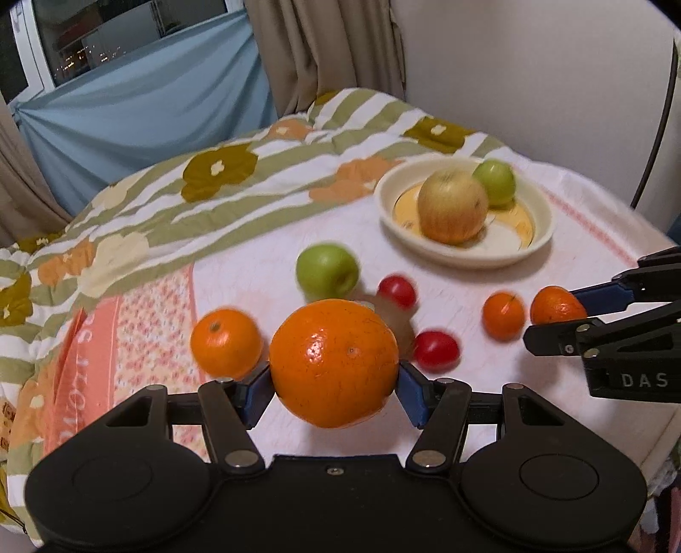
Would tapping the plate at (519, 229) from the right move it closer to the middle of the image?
Yes.
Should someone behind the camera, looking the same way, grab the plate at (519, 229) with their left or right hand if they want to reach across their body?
Left.
